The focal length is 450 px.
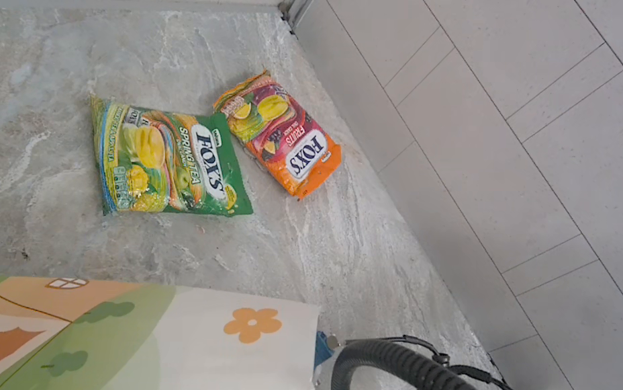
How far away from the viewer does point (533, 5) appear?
595 mm

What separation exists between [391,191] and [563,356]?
332 mm

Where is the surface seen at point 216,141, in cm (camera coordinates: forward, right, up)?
(53.2, -11.5, 5.6)

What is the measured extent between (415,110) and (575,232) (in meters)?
0.27

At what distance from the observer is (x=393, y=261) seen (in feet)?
2.09

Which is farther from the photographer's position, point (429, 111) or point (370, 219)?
point (429, 111)

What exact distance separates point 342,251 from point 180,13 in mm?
375

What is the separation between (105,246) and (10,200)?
0.288 feet

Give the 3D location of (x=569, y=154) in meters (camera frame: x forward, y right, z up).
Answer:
(0.599, 0.317, 0.042)

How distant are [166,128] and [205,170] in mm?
59

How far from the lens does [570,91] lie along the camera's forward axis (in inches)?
23.12

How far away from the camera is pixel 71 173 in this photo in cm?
42.6

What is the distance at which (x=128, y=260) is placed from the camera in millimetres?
417

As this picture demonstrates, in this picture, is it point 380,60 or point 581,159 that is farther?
point 380,60

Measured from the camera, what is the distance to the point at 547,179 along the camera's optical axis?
620 millimetres

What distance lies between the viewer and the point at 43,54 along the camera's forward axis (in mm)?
475

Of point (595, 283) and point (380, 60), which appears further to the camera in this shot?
point (380, 60)

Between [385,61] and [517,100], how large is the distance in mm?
203

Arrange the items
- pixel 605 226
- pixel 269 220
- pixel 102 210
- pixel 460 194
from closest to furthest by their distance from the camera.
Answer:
pixel 102 210 → pixel 269 220 → pixel 605 226 → pixel 460 194

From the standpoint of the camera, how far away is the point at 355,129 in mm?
787

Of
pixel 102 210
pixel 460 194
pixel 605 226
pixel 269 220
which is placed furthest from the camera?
pixel 460 194

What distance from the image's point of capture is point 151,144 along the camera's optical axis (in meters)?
0.47

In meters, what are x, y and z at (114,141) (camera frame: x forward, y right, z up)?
(0.448, -0.202, 0.049)
